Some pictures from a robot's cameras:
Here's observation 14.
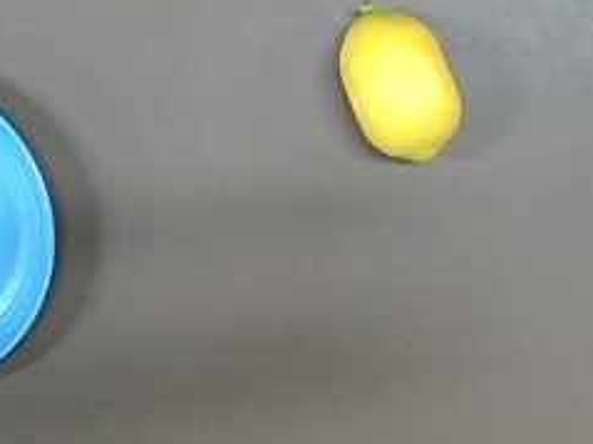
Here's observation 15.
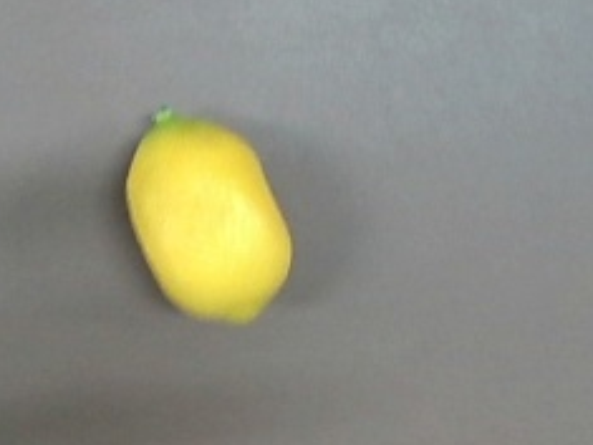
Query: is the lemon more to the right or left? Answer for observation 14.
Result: right
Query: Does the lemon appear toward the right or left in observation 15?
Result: left
